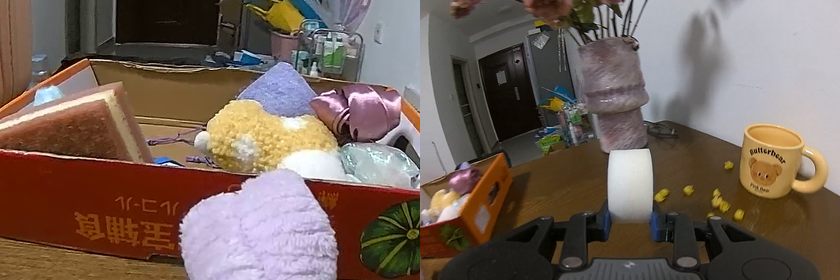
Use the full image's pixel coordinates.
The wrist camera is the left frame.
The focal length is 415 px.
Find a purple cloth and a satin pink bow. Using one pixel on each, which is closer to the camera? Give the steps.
Purple cloth: at (280, 88), depth ≈ 37.9 cm
Satin pink bow: at (358, 108), depth ≈ 28.7 cm
Compare the depths: 28.7 < 37.9
Closer: satin pink bow
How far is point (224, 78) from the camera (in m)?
0.405
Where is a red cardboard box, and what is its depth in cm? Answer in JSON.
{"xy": [167, 210], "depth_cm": 21.9}
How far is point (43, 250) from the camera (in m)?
0.236
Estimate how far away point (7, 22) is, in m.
0.354
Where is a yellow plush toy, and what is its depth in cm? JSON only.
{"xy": [266, 138], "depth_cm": 29.1}
